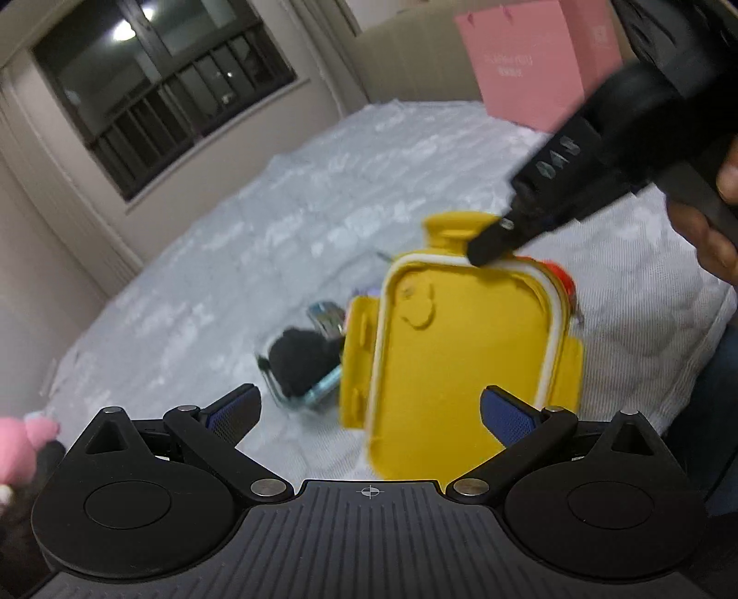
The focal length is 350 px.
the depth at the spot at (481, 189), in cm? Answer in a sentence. The estimated depth of the spot at (481, 189) from the camera is 50.1 centimeters.
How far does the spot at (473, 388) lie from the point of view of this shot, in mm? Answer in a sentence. The estimated depth of the spot at (473, 388) from the camera is 198 millimeters.
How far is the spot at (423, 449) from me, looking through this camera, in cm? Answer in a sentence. Relative to the camera, the spot at (423, 449) sits at a depth of 20.2 centimeters.
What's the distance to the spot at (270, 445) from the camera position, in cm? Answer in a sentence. Seen from the camera, the spot at (270, 445) lies at a depth of 34.5 centimeters.
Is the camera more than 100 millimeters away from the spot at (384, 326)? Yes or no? yes
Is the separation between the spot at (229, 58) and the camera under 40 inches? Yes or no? no
